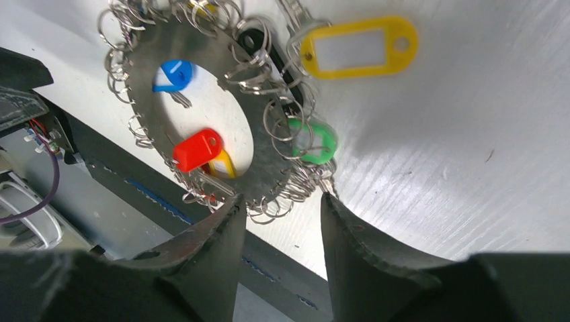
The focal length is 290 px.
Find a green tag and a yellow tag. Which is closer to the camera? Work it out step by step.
Green tag: pixel (319, 155), depth ≈ 16.0 cm
Yellow tag: pixel (365, 48), depth ≈ 11.9 cm
Depths: 11.9 < 16.0
Answer: yellow tag
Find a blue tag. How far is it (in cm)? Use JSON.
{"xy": [173, 77], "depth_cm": 17.9}
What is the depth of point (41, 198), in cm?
64.4
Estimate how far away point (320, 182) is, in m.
0.17
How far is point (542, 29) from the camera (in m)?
0.09
